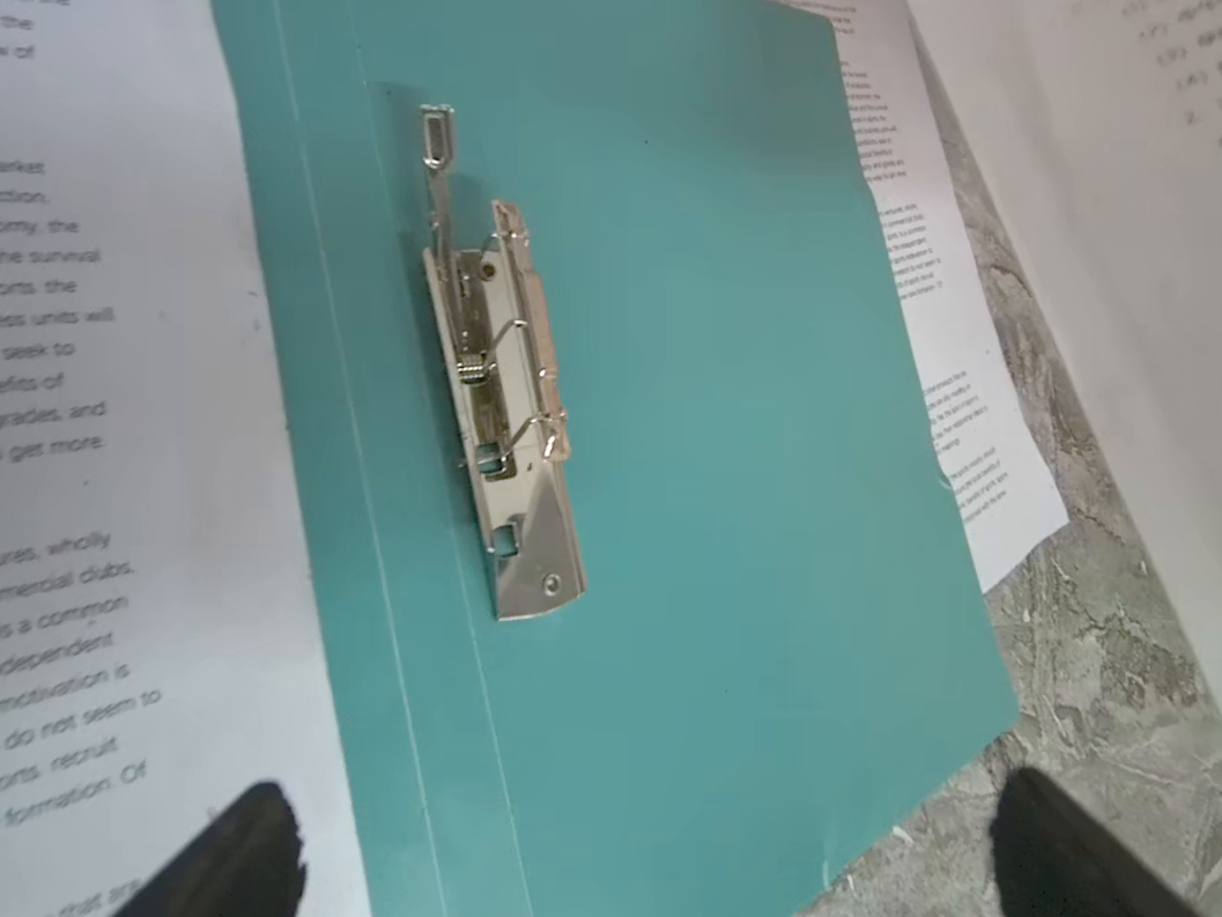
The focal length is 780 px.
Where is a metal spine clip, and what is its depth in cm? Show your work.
Pixel: (484, 287)
Opposite edges: (445, 368), (554, 346)
Size in pixels = sqrt((554 - 445)**2 + (368 - 346)**2) = 111 px
Real size ~ 3.0 cm
Depth = focal length * real size / size in pixels = 780 * 3.0 / 111 = 21.1 cm
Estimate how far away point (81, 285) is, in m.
0.171
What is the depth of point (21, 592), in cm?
15.3
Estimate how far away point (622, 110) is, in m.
0.278
